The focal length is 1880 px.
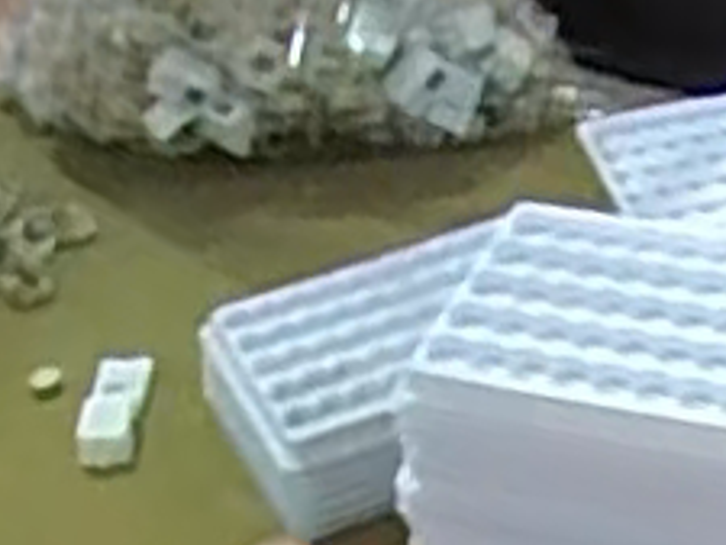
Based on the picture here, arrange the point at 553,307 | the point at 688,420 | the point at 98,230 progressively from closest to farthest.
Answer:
the point at 688,420
the point at 553,307
the point at 98,230

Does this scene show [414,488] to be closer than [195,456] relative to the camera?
Yes

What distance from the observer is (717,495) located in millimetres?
467

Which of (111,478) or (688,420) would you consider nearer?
(688,420)

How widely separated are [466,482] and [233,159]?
312 millimetres

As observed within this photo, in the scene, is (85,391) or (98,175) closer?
(85,391)

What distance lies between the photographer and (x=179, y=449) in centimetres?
64.2

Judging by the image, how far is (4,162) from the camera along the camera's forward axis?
81.3 centimetres

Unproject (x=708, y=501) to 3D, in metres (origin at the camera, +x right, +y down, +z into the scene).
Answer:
(0.087, 0.058, 0.470)

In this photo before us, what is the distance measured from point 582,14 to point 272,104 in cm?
53.7

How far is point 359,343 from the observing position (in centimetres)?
62.5

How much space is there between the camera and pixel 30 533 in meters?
0.620

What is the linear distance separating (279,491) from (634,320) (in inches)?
5.93

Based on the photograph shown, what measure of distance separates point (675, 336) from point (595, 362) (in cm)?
2.3

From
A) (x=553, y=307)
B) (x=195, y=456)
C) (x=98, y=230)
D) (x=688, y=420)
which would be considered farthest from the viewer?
(x=98, y=230)

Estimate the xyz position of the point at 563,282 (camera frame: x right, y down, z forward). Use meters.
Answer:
(0.055, 0.003, 0.517)

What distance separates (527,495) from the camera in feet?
1.628

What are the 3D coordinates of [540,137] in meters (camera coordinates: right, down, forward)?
(0.074, -0.057, 0.787)

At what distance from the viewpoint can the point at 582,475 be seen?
0.483 m

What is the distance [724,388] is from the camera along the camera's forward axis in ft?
1.543

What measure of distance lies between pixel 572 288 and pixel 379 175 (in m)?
0.272

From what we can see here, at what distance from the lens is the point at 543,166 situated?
0.788 m

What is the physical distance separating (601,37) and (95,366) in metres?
0.690
